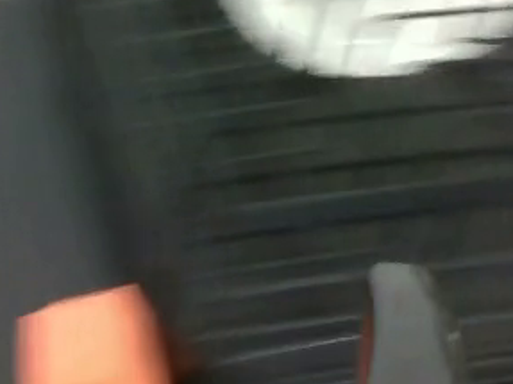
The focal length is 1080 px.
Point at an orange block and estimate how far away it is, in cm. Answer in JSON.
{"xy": [92, 352], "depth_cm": 42.0}
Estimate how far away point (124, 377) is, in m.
0.420
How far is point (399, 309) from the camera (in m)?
0.101
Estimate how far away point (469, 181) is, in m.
0.560
